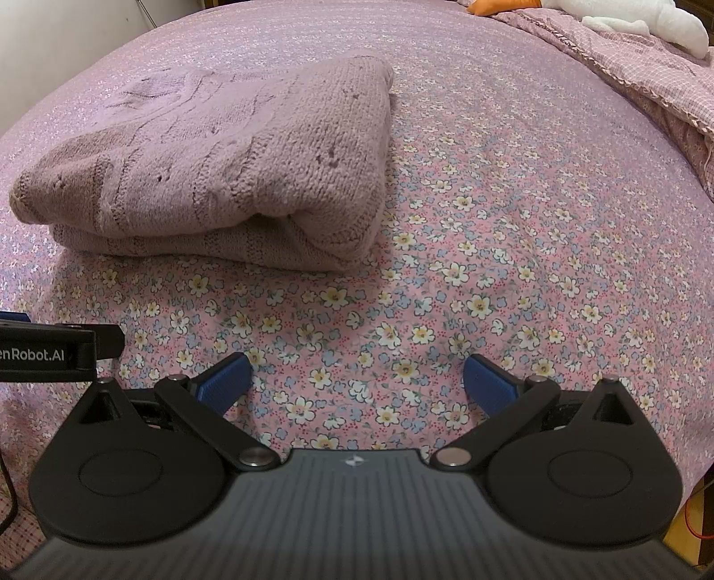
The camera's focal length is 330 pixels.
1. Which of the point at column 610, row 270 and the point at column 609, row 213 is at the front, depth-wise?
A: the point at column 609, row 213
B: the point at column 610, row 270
B: the point at column 610, row 270
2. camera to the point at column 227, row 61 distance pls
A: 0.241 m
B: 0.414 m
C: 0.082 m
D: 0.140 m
B: 0.414 m
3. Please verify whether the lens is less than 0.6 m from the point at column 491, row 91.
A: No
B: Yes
B: Yes
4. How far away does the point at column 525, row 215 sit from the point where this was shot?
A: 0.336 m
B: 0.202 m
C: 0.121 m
B: 0.202 m
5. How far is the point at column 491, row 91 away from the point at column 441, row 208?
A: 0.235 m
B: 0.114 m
A: 0.235 m
